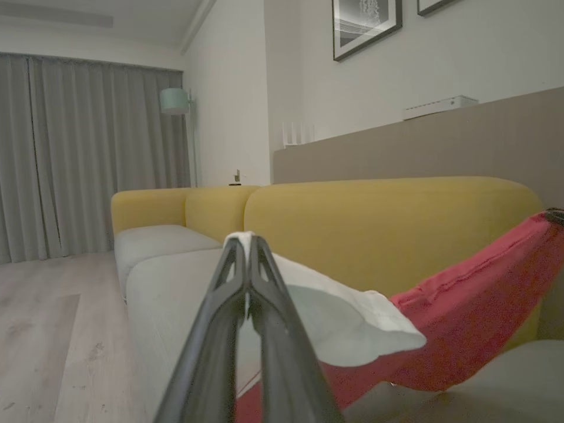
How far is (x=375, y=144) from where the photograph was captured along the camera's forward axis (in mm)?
1182

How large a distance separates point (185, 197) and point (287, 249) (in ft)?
5.233

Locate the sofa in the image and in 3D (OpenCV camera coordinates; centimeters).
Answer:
(388,222), at (27.4, 3.1, 78.5)

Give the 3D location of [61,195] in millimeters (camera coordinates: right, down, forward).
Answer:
(-2305, -172, 2728)

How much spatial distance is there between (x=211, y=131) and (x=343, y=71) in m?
1.445

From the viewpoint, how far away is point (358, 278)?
86.7cm

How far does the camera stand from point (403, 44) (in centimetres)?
134.6

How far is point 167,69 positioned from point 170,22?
0.546m

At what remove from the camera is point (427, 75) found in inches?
50.05

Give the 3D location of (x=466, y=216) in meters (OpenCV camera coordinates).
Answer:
(0.385, 0.011, 0.644)

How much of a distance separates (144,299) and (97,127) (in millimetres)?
2821

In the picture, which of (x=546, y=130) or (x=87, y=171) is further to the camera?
(x=87, y=171)

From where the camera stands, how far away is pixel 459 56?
1.167 m

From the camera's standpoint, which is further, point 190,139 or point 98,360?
point 190,139

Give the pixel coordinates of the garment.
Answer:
(469, 305)

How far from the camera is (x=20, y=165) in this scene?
251.4cm

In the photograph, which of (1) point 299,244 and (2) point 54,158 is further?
(2) point 54,158

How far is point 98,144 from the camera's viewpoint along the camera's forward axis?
2.902m

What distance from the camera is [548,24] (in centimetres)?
93.4
